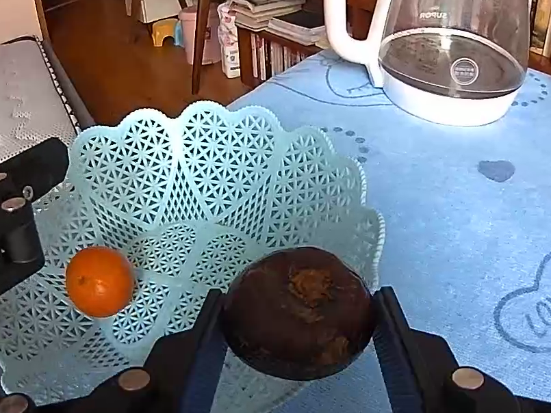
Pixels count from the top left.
Q1. To wedge a folded napkin into the gap between the dark brown wrinkled fruit at pixel (298,312) and the orange at pixel (97,275), which side of the orange at pixel (97,275) should it go against, from the camera's view: right or left?
A1. Right.

Q2. As the camera sees it, on which side, right or left, is the dark brown wrinkled fruit at pixel (298,312) free to be touched without a sideways swipe also catching the orange at pixel (97,275)?
A2. Right.

